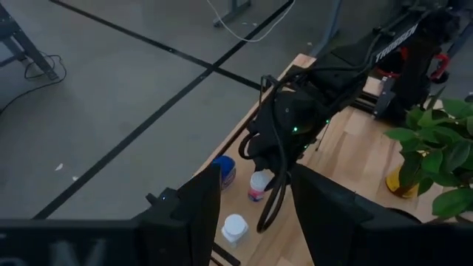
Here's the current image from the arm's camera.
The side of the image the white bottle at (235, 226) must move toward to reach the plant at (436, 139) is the right.
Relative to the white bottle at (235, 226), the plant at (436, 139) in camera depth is closer.
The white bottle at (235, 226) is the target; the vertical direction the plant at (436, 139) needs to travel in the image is down.
